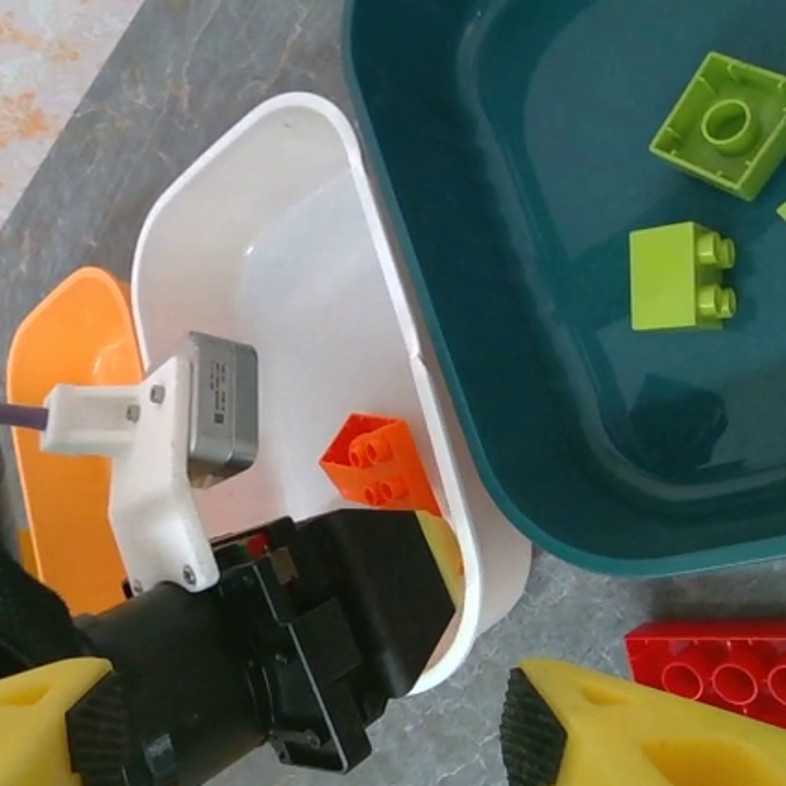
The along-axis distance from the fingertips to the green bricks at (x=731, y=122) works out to 17.0 centimeters.
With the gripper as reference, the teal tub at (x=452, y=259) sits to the right.
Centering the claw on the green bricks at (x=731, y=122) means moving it 13.0 centimeters right and 5.8 centimeters up.
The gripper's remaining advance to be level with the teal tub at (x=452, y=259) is 19.3 centimeters.
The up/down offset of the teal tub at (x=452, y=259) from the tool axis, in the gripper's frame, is 1.0 centimeters up.
